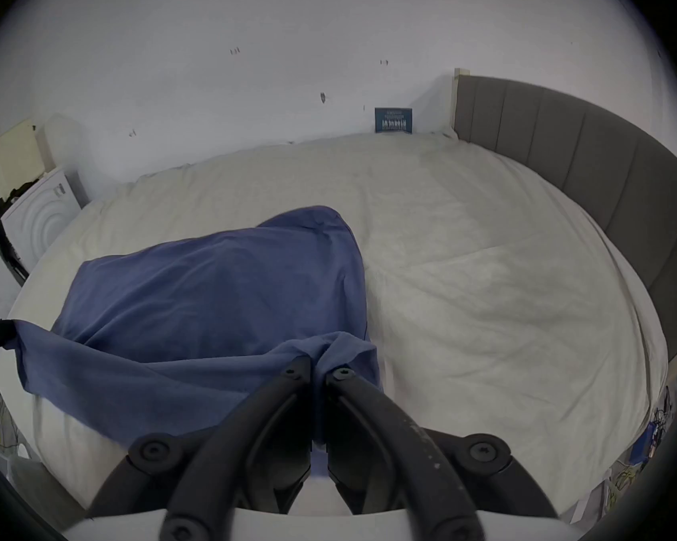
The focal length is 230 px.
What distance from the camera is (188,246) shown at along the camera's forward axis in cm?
31.3

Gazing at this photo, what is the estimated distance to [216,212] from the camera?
424mm

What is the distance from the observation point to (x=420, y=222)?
34.9 centimetres

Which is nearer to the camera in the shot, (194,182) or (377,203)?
(377,203)

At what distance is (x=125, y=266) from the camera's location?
303 millimetres

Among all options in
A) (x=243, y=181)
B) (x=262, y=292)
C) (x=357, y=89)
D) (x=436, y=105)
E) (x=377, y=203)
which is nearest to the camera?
(x=262, y=292)

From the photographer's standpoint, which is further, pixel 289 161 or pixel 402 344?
pixel 289 161

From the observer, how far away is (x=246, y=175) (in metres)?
0.564

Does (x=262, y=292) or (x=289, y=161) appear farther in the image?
(x=289, y=161)

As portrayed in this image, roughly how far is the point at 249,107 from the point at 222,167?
1.139 ft

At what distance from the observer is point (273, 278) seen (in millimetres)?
269

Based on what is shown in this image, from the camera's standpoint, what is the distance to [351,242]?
29.5cm

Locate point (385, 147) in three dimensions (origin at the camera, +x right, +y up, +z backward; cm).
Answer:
(15.8, 39.4, -65.5)

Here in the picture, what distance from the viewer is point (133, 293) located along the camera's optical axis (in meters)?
0.249

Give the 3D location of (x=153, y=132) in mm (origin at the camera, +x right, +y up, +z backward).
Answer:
(-889, 662, -705)

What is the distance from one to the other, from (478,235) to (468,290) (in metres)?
0.121

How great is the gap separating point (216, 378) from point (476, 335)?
0.260 meters

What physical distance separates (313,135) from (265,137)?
0.715 ft

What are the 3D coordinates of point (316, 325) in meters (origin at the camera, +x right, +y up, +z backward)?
(-0.022, -0.057, -0.227)

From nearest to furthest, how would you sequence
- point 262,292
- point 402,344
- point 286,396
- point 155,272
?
point 286,396
point 402,344
point 262,292
point 155,272

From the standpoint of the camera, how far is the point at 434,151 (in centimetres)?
61.0

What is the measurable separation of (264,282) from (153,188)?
2.518ft

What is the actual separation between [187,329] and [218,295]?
0.195 ft
